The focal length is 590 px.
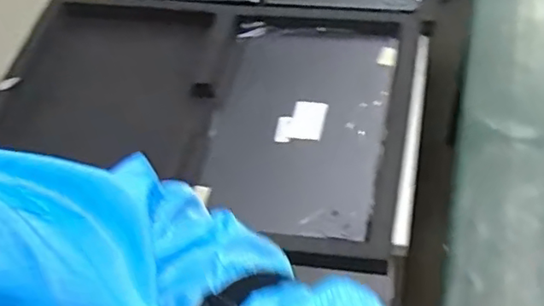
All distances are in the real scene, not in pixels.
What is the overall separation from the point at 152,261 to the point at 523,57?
31.8 centimetres

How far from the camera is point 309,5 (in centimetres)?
65.9

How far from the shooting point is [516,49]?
0.46 m

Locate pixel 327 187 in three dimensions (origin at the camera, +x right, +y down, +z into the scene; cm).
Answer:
(5.3, 3.2, 54.8)

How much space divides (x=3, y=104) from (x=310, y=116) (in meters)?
0.31

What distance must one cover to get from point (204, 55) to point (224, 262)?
352 mm

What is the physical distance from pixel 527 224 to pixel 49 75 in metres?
0.51

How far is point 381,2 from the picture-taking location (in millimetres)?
637

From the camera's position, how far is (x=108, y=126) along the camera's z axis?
0.62 metres

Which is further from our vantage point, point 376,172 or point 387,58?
point 387,58

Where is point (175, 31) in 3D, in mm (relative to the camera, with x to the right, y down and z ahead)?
(-101, -132, 673)

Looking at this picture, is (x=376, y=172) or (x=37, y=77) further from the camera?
(x=37, y=77)

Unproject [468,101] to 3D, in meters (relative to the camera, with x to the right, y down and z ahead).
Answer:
(0.156, -0.041, 0.452)

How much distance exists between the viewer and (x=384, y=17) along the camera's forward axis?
2.077ft

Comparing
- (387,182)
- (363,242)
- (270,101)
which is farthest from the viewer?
(270,101)

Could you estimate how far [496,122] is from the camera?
43.2cm

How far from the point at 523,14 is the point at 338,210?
23.4cm

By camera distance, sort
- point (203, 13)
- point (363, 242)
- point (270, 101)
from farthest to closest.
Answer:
point (203, 13) > point (270, 101) > point (363, 242)

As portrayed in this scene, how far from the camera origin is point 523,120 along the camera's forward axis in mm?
425

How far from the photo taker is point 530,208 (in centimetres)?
38.3

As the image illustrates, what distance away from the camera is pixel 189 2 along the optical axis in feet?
2.25

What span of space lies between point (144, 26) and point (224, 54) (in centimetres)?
10.6
